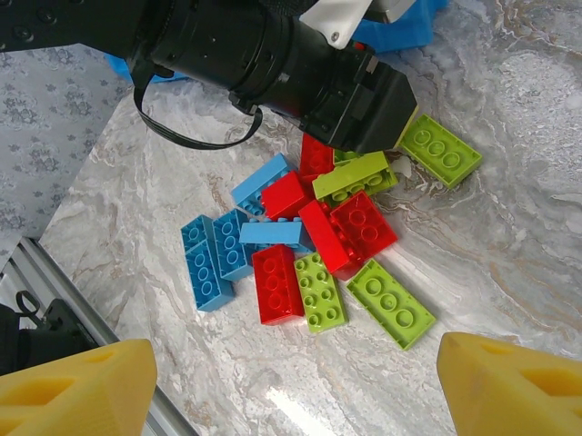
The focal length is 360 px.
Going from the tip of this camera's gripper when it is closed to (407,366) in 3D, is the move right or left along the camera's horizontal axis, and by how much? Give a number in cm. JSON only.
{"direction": "right", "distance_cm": 8.1}

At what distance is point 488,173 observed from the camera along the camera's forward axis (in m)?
0.27

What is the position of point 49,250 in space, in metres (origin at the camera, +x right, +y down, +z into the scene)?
(-0.388, 0.051, 0.563)

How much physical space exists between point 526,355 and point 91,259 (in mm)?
535

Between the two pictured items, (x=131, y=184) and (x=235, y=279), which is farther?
(x=131, y=184)

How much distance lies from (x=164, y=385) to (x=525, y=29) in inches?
18.08

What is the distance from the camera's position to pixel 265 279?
31.3cm

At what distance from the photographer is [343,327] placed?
0.926 ft

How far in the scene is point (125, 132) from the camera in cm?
56.3

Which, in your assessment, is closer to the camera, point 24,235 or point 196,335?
point 196,335

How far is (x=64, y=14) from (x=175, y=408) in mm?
333

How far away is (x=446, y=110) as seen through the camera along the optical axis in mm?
299

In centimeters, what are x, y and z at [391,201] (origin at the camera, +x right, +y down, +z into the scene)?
(8.3, -1.4, 29.7)

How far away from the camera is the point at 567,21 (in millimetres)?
273

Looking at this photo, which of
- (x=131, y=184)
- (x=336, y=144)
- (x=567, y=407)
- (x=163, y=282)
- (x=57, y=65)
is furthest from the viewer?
(x=57, y=65)

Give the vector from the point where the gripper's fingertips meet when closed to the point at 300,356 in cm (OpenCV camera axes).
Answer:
(0.6, 7.9, 19.9)

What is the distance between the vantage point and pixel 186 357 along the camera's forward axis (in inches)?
13.85

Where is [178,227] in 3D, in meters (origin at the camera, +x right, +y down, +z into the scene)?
(-0.135, 0.011, 0.422)

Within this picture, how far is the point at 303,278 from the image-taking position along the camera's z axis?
29.9 centimetres

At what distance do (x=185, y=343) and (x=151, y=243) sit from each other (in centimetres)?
14.2

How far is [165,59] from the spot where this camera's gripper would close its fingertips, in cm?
15.5

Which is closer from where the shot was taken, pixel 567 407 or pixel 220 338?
pixel 567 407

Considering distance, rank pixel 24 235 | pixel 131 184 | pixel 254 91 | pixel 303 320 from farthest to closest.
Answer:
pixel 24 235, pixel 131 184, pixel 303 320, pixel 254 91

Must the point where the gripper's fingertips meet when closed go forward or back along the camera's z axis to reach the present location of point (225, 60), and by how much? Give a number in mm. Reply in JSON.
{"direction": "forward", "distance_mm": 92}

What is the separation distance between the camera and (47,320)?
479 millimetres
